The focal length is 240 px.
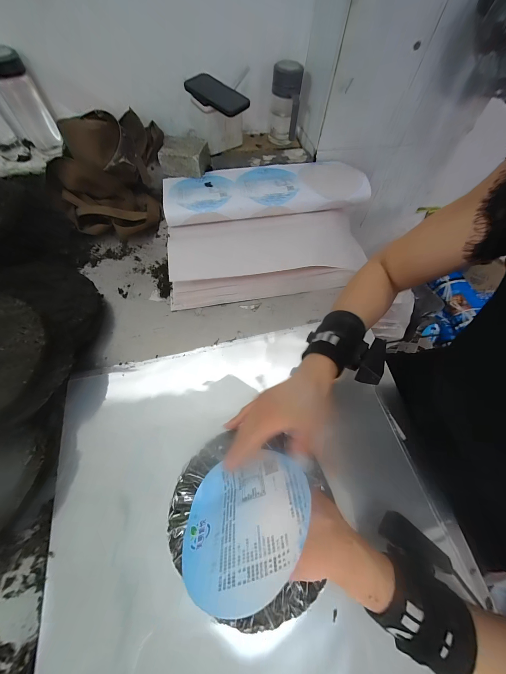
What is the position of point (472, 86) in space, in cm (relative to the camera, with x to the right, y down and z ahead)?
(53.6, -61.2, 59.3)

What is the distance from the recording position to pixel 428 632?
0.22 meters

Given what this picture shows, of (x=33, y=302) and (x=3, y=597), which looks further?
(x=33, y=302)

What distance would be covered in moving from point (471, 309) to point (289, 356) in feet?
3.97

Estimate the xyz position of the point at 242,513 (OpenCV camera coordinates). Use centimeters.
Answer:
(-1.2, 19.7, 27.1)

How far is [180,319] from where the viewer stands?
0.48 m

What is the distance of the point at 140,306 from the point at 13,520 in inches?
14.22

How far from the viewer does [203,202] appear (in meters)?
0.54

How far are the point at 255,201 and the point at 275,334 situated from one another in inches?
12.83

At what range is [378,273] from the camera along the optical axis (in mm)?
368

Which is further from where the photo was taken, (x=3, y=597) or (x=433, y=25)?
(x=433, y=25)

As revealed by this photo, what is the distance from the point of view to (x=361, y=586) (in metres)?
0.24

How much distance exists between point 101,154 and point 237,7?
38.0 centimetres

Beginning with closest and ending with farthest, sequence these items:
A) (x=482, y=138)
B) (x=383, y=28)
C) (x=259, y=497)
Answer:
(x=259, y=497), (x=383, y=28), (x=482, y=138)

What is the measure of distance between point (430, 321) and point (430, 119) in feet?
2.72

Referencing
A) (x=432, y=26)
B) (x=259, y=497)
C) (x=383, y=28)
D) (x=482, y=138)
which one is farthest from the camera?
(x=482, y=138)

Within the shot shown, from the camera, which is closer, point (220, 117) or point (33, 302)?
point (33, 302)

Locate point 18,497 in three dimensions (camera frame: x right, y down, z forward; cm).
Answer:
(-29.5, 20.2, 30.7)

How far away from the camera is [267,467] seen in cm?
30.8

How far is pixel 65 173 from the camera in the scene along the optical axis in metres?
0.55

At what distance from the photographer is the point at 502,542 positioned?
33.8 centimetres

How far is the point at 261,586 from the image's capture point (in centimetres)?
20.6

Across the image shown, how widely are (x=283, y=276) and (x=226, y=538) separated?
0.43 meters
